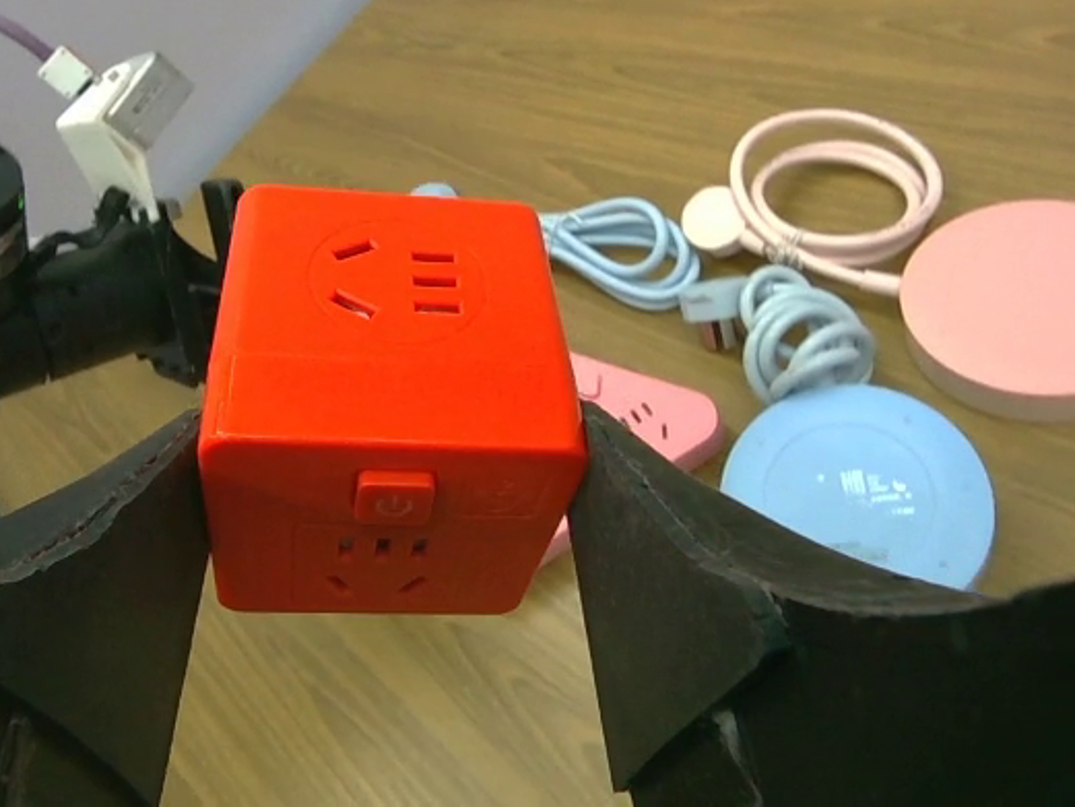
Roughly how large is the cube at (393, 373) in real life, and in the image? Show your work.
Physical size ~ 7.9 cm
Edge pixels: (390, 611), (396, 195)
Apparent size = sqrt((396 - 390)**2 + (611 - 195)**2) = 416 px
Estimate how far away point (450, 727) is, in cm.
39.1
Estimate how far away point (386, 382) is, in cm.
12.4
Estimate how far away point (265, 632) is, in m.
0.47
